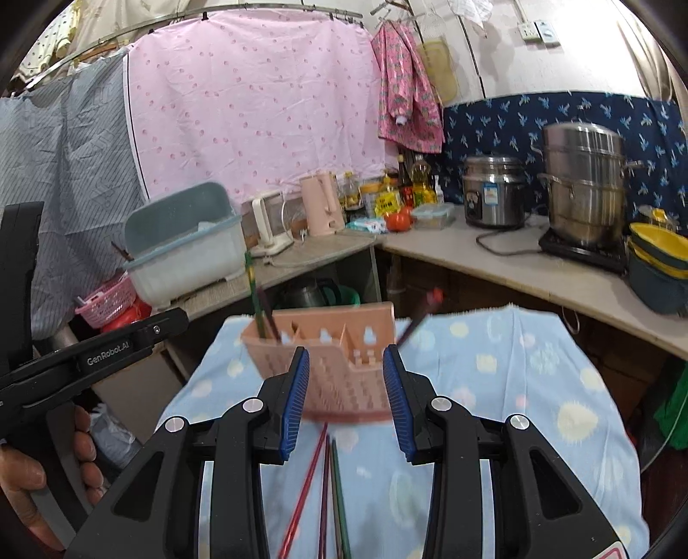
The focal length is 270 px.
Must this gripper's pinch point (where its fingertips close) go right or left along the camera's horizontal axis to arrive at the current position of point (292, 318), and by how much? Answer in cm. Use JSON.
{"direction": "left", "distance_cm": 7.3}

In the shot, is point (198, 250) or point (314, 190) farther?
point (314, 190)

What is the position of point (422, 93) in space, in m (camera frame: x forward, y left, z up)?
(0.967, -0.359, 0.918)

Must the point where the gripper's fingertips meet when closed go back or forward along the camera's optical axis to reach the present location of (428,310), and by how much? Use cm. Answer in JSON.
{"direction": "forward", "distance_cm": 7.9}

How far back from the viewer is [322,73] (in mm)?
938

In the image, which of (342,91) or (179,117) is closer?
(179,117)

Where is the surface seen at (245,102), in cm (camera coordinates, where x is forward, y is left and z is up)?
(81.0, 39.8, 73.6)

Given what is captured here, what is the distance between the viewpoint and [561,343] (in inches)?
12.79

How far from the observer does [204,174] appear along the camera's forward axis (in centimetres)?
82.5

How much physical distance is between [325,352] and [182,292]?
64.0 centimetres

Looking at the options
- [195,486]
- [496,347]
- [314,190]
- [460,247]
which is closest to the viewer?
[195,486]

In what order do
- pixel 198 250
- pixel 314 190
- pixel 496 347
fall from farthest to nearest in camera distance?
pixel 314 190, pixel 198 250, pixel 496 347

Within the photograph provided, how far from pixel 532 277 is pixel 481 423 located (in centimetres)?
60.0

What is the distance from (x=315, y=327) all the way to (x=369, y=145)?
1.165m

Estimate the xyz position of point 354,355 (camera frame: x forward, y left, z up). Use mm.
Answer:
(350, -11, -89)

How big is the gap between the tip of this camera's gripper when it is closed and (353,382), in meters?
0.182

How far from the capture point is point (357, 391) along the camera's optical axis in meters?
0.304

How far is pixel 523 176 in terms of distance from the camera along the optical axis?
744 millimetres

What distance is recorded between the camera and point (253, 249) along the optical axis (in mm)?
965

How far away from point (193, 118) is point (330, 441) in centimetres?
107.8

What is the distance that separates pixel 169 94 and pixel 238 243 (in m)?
0.693

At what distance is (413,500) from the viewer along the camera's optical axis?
21.3cm

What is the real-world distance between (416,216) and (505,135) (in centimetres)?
55.8

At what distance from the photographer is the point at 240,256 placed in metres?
0.774

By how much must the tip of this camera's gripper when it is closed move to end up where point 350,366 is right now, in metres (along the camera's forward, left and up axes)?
(0.157, -0.004, -0.049)

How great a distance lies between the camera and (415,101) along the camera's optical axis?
3.266 ft

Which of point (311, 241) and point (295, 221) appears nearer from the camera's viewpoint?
point (311, 241)
